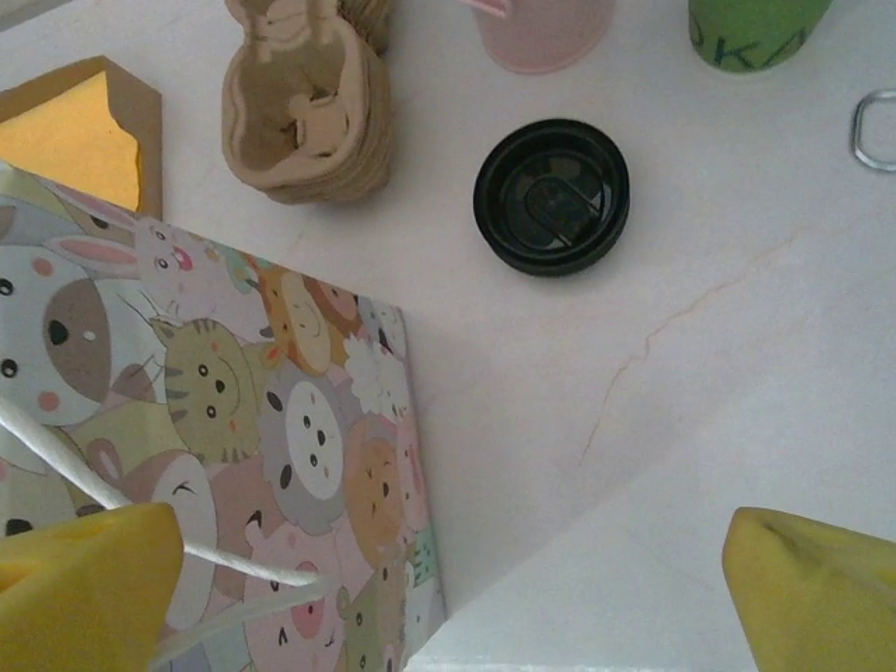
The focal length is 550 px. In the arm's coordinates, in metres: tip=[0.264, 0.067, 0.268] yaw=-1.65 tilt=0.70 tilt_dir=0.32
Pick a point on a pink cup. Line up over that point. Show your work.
Pink cup: pixel (539, 28)
Going straight down, the gripper lands at: (583, 459)
Gap right in the picture ≈ -0.012 m
Gap up in the picture ≈ 0.255 m
Picture right, in the arm's axes = (cos(yaw), sin(yaw)) = (cos(-1.65), sin(-1.65)) = (-0.079, -0.997)
Picture up, in the arm's axes = (-sin(yaw), cos(yaw)) = (0.997, -0.079)
Move = gap right × picture right + gap up × picture up = -0.012 × (-0.079, -0.997) + 0.255 × (0.997, -0.079) = (0.255, -0.008) m
New position = tip + move = (0.264, 0.067) + (0.255, -0.008) = (0.519, 0.059) m
Length of the move = √(0.255² + (-0.008)²) = 0.255 m
Lined up before moving (within 0.02 m)? 0.255 ≥ 0.02, so no
